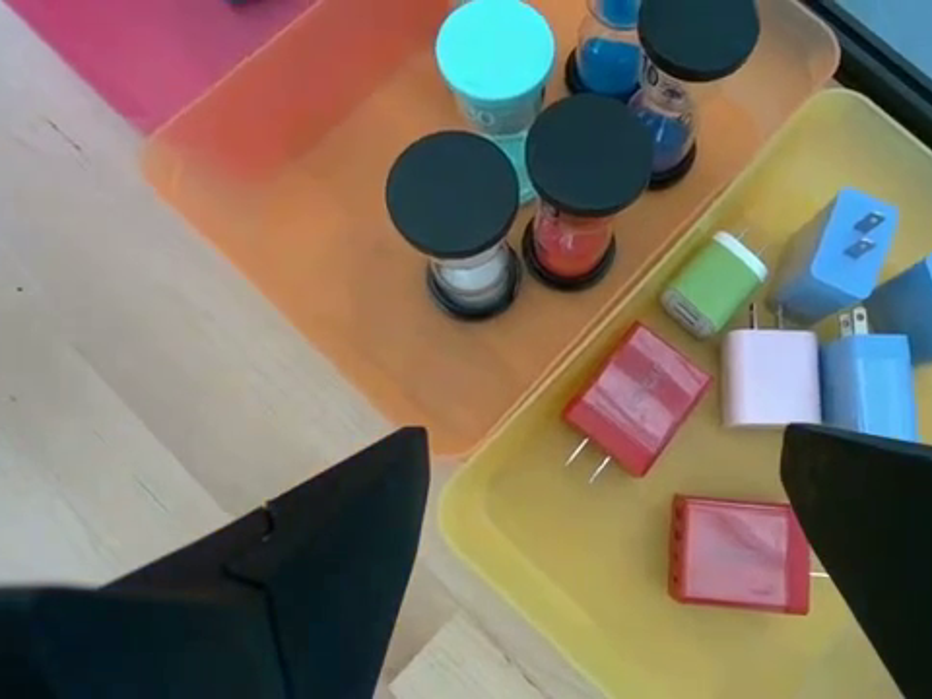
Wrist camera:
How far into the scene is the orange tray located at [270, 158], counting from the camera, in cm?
About 31.1 cm
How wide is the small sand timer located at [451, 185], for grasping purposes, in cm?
About 4.0 cm
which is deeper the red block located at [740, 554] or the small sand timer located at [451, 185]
The red block
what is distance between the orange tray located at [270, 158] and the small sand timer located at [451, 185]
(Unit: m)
About 0.144 m
